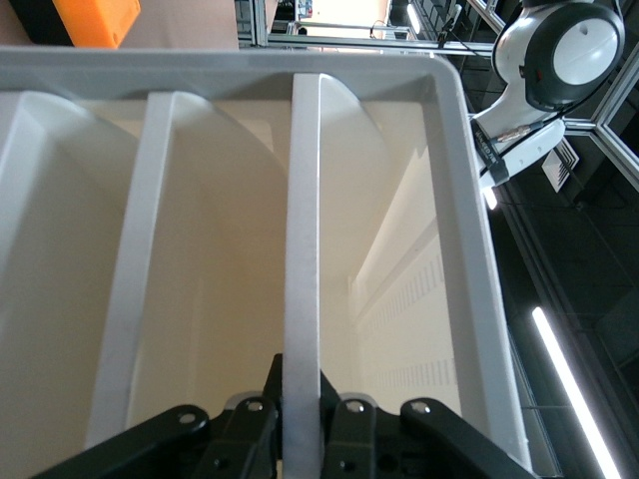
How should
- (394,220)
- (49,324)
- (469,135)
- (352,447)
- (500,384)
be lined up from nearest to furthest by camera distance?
(352,447)
(500,384)
(469,135)
(49,324)
(394,220)

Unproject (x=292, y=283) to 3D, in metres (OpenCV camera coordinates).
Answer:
(-0.012, 0.015, 0.148)

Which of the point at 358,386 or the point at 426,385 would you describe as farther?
the point at 358,386

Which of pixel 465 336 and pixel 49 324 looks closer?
pixel 465 336

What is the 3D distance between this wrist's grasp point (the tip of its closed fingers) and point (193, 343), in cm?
7.9

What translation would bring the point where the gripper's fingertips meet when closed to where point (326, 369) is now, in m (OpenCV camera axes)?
(0.015, 0.073, 0.250)

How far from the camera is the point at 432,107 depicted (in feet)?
0.595

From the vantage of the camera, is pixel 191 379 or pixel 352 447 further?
pixel 191 379

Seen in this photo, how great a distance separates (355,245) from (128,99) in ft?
0.727

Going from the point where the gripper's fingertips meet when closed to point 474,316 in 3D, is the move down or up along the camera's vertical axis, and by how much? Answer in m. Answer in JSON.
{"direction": "up", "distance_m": 0.035}

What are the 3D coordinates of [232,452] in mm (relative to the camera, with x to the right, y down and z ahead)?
(-21, 48, 89)

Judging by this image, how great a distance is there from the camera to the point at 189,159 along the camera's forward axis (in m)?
0.213

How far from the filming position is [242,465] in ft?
0.278

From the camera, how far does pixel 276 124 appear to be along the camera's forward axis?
0.670 ft

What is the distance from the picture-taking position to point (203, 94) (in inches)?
7.35

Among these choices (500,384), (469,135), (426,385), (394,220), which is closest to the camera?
(500,384)

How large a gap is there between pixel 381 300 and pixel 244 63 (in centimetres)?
21.6

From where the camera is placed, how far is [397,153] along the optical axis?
0.227 m

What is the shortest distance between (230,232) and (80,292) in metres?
0.120

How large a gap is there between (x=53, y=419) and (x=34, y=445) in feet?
0.056

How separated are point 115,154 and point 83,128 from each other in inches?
0.90

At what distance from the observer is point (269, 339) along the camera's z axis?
1.292 ft

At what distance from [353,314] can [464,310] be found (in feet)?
0.971

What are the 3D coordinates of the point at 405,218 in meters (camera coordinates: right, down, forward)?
(0.054, -0.017, 0.250)

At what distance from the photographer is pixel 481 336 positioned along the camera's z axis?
0.138 metres

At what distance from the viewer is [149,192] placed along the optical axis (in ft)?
0.527

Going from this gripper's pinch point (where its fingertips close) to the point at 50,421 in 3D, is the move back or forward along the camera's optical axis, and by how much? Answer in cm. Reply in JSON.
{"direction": "forward", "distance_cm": 2.2}
